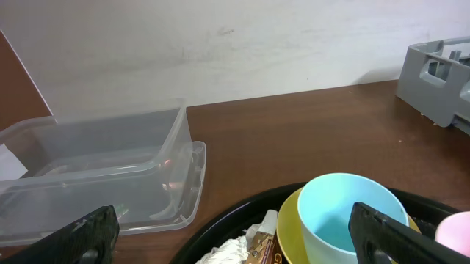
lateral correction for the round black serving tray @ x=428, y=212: Right.
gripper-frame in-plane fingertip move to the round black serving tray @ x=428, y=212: 0.210 m to the right, then 0.119 m down.
